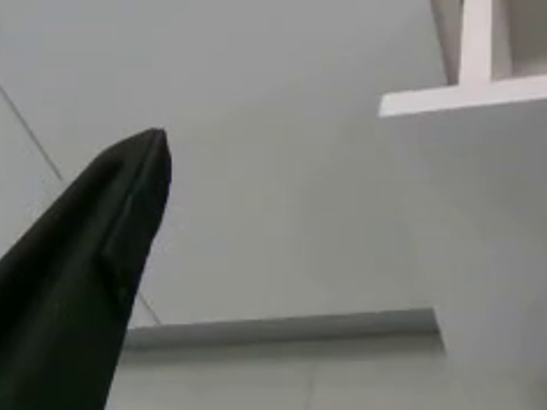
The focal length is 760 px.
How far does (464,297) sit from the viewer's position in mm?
400

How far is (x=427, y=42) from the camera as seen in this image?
58.0 centimetres

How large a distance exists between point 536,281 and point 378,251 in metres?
0.360

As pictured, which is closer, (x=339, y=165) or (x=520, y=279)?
(x=520, y=279)

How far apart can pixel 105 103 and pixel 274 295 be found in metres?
0.264

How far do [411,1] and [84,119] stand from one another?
31.7 centimetres

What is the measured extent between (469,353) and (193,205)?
1.252 ft

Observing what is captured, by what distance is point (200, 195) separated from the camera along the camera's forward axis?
29.29 inches

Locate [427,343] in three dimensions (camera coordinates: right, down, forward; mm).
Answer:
(181, 165, 872)

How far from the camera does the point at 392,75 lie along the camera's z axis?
60.7 centimetres

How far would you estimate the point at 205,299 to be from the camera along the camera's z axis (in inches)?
33.27

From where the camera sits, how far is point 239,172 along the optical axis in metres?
0.713

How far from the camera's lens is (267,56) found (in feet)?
2.049

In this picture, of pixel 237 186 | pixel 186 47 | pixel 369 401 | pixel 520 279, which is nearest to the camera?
pixel 520 279

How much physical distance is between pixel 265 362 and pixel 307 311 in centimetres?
13.7

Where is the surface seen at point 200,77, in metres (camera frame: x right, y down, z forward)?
(-0.058, -0.106, 0.654)

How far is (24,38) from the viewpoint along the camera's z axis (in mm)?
670

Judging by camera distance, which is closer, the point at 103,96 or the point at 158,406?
the point at 103,96

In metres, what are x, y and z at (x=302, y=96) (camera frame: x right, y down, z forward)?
(0.026, -0.091, 0.642)

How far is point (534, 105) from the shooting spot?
309 mm

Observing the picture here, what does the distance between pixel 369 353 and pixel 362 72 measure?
1.289ft

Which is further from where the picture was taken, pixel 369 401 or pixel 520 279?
pixel 369 401

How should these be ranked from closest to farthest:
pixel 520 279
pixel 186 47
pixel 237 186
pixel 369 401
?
1. pixel 520 279
2. pixel 186 47
3. pixel 237 186
4. pixel 369 401
